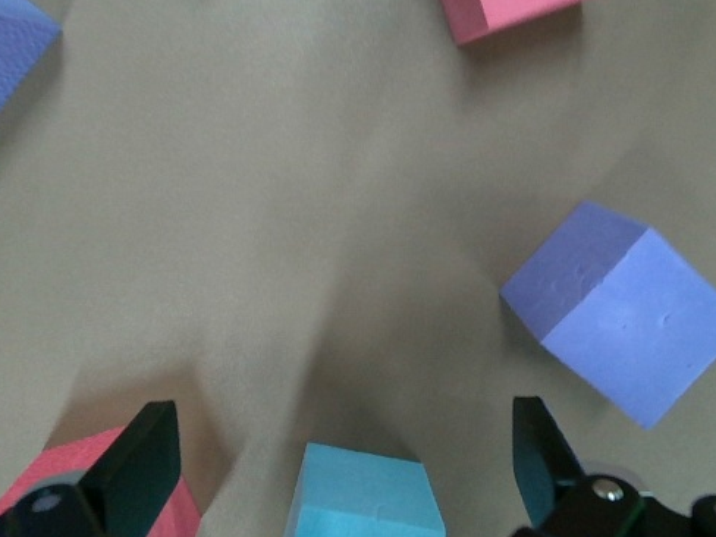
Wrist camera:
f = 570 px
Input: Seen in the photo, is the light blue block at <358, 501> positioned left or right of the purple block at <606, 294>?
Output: left
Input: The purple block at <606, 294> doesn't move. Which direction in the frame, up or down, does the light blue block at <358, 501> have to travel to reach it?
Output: up
